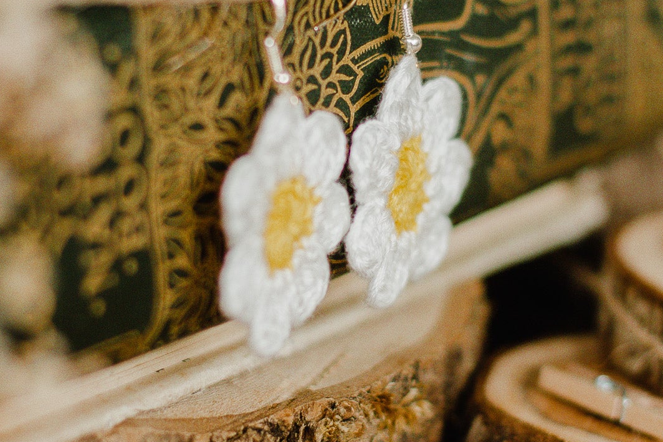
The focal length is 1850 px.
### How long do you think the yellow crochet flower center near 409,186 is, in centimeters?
1.6 centimeters

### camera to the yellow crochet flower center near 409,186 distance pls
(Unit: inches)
11.4 inches

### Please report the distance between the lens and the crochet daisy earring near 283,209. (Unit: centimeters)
26.5 centimeters

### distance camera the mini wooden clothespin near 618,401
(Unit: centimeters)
29.6 centimeters

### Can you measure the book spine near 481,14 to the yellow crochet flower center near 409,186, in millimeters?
36 millimeters

